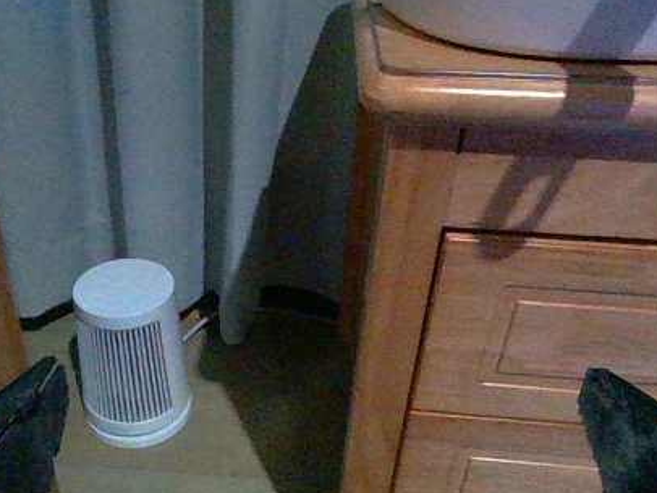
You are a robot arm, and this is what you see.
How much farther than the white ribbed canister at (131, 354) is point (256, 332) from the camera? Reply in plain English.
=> Relative to the camera, point (256, 332) is deeper than the white ribbed canister at (131, 354) by 24 cm.
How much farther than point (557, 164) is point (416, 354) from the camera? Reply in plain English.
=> Relative to the camera, point (416, 354) is deeper than point (557, 164) by 7 cm.
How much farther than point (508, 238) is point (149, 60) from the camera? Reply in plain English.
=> Relative to the camera, point (149, 60) is deeper than point (508, 238) by 31 cm.
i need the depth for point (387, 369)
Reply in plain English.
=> From the viewpoint of this photo, point (387, 369) is 44 cm away.
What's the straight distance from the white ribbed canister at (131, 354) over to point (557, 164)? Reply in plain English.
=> Point (557, 164) lies at a distance from the white ribbed canister at (131, 354) of about 51 cm.
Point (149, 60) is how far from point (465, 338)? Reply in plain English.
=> Going straight from point (465, 338) to point (149, 60) covers 48 cm.
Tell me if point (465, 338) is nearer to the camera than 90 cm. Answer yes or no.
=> yes
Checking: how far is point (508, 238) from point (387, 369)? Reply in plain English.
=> The real-world distance between point (508, 238) and point (387, 369) is approximately 12 cm.
